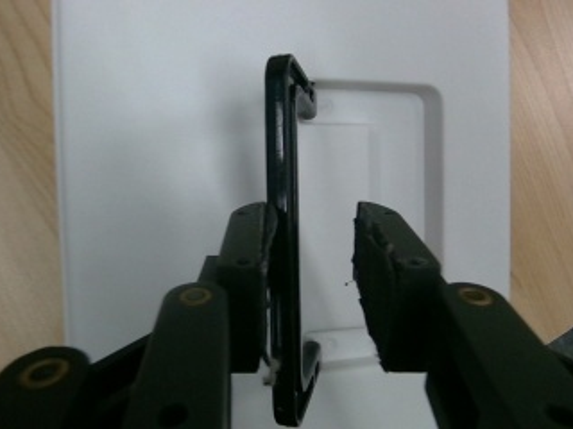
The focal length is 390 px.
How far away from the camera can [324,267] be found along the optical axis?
0.458 ft

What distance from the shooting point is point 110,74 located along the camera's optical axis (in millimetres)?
110

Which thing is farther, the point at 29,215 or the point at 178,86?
the point at 29,215

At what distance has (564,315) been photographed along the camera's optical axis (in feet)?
0.67

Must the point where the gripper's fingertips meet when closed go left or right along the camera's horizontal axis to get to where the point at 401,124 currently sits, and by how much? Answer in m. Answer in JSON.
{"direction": "right", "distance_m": 0.038}

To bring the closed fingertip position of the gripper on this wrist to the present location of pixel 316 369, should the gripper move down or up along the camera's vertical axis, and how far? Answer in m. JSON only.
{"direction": "down", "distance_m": 0.044}

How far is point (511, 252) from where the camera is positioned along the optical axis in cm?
19.6

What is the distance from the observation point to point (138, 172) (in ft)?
0.37

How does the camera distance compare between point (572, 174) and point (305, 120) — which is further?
point (572, 174)

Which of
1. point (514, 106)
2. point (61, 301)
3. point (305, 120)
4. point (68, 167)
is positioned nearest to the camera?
point (68, 167)

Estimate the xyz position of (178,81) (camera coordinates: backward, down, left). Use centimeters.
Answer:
(-11.6, -4.0, 3.3)

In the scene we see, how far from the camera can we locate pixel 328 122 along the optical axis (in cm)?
13.8

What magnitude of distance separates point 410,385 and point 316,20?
13.8 centimetres

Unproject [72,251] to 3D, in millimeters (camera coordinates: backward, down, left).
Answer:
(-109, 10, 61)

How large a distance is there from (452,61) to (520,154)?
0.08m

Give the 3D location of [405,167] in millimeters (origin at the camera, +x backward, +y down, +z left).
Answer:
(-153, -19, -47)

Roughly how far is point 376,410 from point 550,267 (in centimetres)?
12.5

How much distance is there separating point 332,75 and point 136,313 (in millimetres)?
99

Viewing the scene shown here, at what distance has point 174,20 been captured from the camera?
114 millimetres

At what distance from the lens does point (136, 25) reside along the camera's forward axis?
111 mm

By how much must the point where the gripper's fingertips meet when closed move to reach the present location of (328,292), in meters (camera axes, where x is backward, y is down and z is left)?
(-0.029, 0.022, -0.008)

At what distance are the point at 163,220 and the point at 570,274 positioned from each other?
8.16 inches

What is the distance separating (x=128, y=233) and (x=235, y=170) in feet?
0.12

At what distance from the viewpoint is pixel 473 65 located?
0.495 feet

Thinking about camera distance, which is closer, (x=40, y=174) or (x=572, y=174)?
(x=40, y=174)

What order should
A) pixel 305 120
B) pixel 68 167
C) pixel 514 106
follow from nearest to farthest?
pixel 68 167, pixel 305 120, pixel 514 106

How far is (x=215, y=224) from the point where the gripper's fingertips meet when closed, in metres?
0.03
